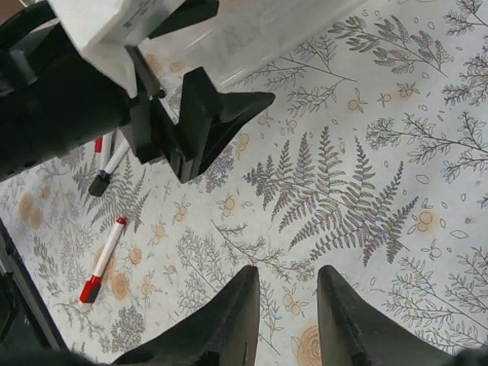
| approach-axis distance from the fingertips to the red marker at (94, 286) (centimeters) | 17.6 |
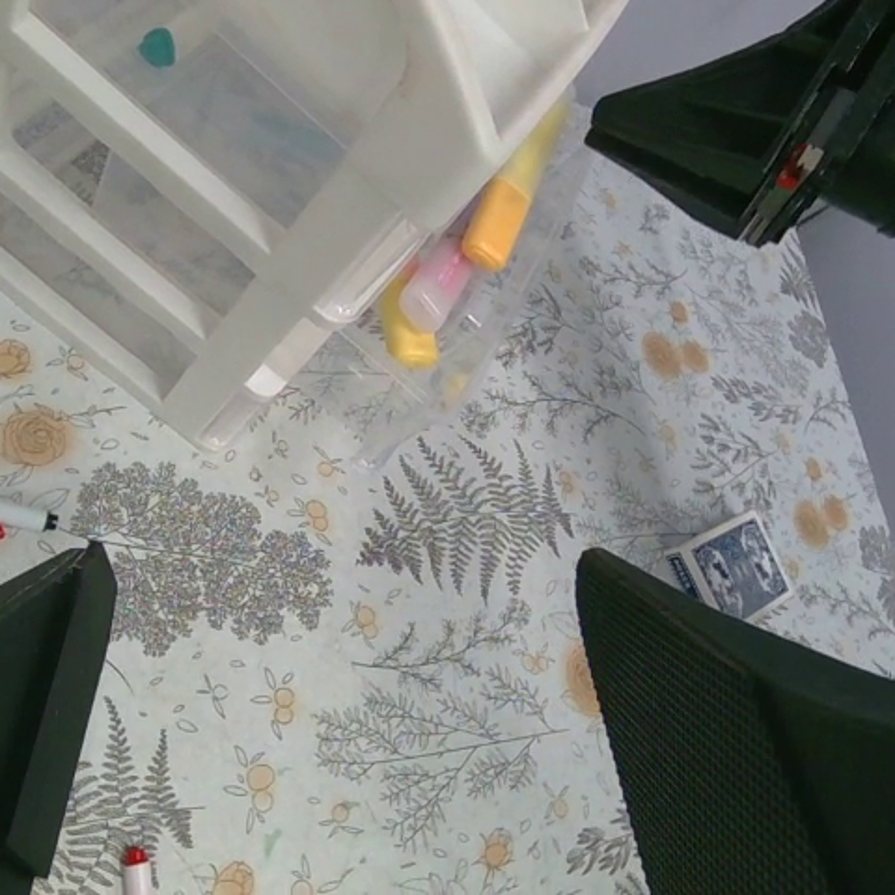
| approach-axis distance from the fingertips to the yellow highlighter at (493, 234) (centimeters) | 23.8 |
